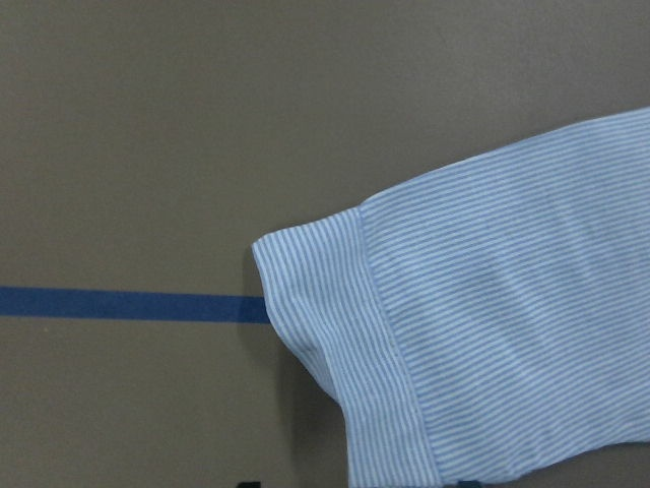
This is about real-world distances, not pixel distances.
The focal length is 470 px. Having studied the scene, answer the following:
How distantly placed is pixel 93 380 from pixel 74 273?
0.125 ft

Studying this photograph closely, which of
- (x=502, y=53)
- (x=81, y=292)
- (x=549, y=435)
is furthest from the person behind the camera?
(x=502, y=53)

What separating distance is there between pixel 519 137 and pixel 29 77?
0.197 meters

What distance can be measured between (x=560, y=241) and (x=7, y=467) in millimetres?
226

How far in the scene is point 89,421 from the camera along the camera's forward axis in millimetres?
163

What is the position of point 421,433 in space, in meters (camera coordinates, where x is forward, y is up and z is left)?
(0.175, -0.069, -0.036)

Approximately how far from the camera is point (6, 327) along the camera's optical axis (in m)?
0.160

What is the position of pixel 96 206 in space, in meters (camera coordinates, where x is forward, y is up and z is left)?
(0.170, 0.014, 0.082)

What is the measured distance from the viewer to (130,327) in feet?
0.553

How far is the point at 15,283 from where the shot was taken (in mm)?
162

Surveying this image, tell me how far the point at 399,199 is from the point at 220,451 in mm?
116

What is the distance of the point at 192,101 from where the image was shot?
18.0cm

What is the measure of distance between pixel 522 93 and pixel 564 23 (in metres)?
0.043

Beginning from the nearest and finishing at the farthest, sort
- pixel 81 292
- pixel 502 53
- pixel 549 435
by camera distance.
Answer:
pixel 81 292 → pixel 549 435 → pixel 502 53

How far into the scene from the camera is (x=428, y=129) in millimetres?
200

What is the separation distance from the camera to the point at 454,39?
206mm

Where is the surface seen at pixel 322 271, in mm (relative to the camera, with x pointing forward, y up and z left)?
(175, -9, 1)

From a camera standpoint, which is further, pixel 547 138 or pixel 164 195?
pixel 547 138

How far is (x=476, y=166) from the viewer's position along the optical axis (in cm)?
19.8

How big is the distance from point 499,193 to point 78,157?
16.5 cm

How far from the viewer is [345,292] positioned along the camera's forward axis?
17.7 centimetres

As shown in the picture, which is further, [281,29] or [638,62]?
[638,62]

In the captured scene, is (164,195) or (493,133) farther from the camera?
(493,133)
